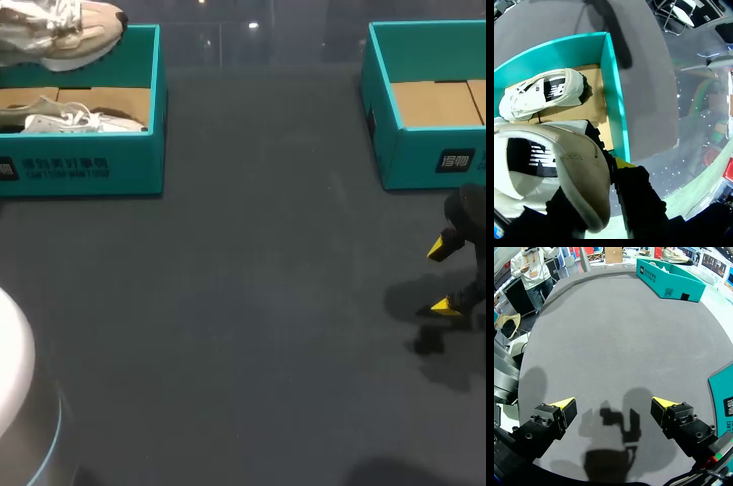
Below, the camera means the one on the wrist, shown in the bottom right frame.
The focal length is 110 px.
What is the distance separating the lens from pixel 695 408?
0.202 m

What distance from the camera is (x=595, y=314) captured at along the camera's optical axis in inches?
13.81

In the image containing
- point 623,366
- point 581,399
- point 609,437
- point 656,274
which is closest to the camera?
point 609,437

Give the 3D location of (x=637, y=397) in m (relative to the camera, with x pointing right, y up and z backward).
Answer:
(0.056, -0.072, -0.232)

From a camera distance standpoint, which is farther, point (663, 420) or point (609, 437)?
point (609, 437)

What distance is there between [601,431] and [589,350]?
0.701 ft

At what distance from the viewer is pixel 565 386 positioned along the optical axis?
0.825 ft

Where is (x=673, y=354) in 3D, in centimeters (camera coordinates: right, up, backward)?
(17.2, 3.2, -26.8)

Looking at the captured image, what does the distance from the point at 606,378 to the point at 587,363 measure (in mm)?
67

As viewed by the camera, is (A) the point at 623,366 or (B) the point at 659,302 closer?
(A) the point at 623,366

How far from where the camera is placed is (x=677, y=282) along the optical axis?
29.5cm

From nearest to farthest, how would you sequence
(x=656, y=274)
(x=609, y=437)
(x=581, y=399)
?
(x=609, y=437)
(x=581, y=399)
(x=656, y=274)

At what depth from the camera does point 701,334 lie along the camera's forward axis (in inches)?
11.50

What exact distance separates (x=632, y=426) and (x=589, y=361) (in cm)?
19.4

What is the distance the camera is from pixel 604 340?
0.984 feet

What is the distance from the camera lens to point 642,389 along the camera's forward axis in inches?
9.40

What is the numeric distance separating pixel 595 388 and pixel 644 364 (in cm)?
13.6

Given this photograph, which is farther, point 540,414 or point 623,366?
point 623,366

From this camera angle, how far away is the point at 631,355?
27.5 centimetres

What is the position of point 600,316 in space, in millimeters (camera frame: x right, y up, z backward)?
(-47, 175, -343)

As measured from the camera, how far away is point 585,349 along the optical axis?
0.291 metres

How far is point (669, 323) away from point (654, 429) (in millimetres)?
336

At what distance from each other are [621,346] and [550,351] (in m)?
0.228
